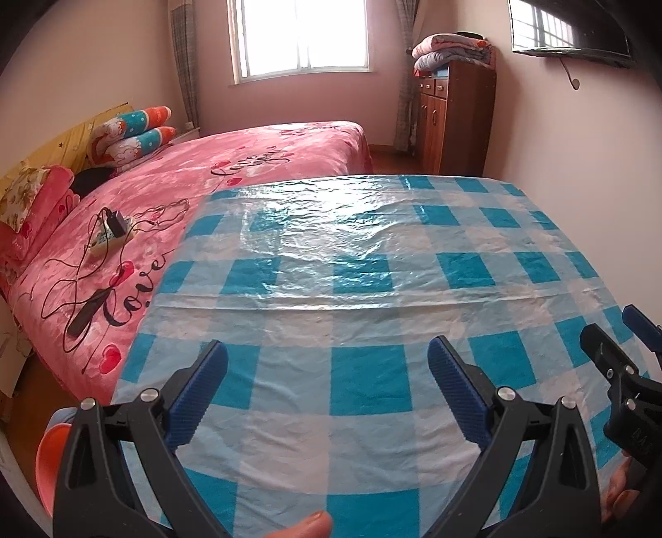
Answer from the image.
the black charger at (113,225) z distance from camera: 49.8 centimeters
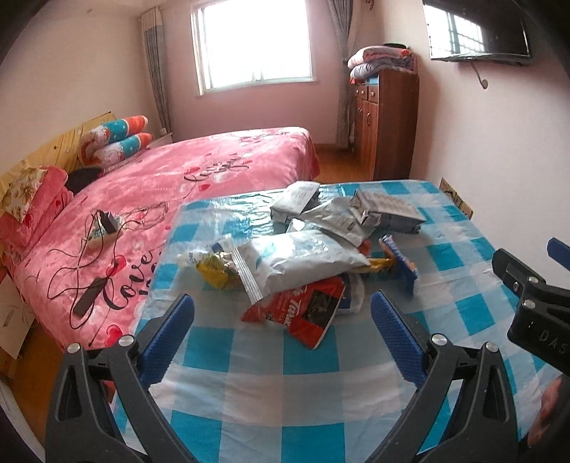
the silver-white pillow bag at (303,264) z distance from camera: 21.4 centimeters
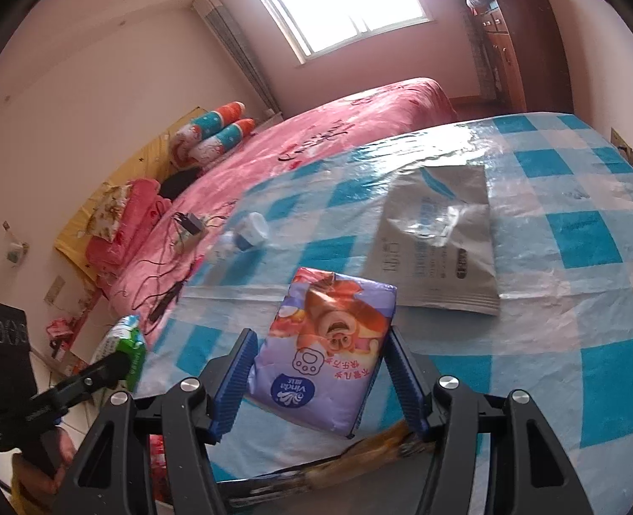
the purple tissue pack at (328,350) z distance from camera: 10.5 centimeters
